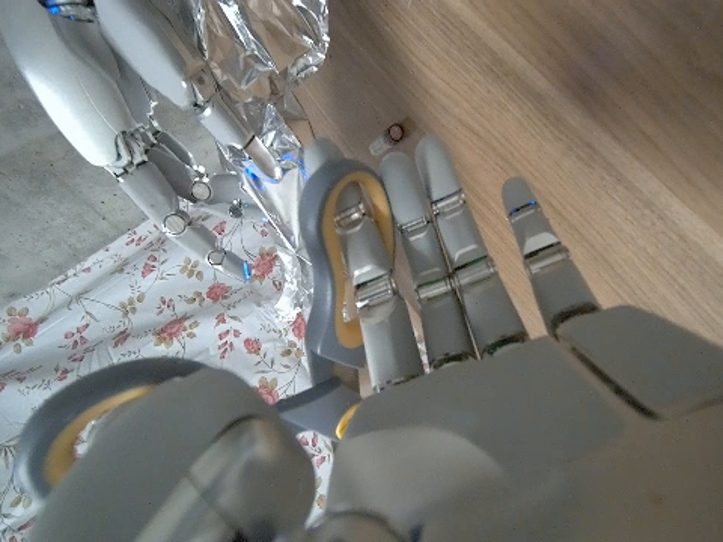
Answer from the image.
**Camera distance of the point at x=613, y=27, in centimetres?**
15.5

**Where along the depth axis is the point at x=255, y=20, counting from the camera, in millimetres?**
223

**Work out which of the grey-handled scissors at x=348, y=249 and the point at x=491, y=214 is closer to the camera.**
grey-handled scissors at x=348, y=249

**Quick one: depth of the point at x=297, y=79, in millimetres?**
254

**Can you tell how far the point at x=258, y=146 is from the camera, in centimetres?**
24.2

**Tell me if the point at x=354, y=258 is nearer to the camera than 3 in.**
no

